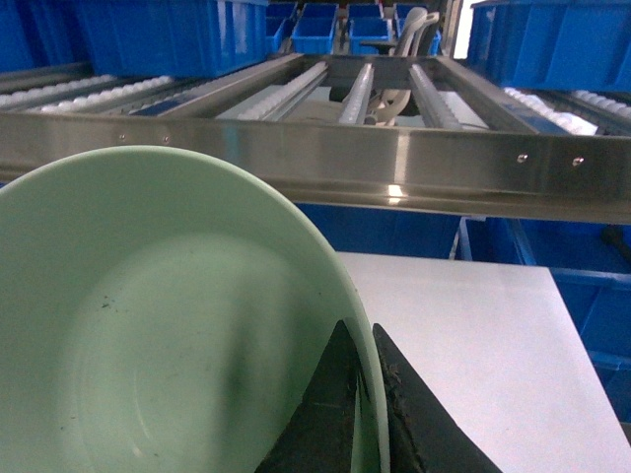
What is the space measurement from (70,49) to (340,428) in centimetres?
122.5

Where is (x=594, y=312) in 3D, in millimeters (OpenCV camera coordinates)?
(463, 117, 677)

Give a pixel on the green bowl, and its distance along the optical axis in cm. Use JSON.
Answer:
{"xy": [147, 325], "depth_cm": 12.5}

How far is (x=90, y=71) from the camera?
978 mm

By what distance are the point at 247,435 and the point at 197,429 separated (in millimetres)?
16

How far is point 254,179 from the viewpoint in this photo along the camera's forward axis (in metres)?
0.08

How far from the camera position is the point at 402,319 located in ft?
1.52

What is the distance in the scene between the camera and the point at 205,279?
4.77 inches

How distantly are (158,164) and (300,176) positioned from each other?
16.18 inches

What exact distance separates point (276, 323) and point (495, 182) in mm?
426

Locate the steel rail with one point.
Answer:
(394,162)

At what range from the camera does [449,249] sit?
33.76 inches

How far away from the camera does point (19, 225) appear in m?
0.10

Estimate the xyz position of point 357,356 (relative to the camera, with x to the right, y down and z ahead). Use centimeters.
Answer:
(0.7, 2.3, 8.1)

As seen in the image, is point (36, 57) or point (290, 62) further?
point (290, 62)

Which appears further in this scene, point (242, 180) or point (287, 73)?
point (287, 73)

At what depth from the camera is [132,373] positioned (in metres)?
0.12

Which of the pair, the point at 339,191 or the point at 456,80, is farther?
the point at 456,80

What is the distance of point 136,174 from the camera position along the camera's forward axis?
0.09 meters
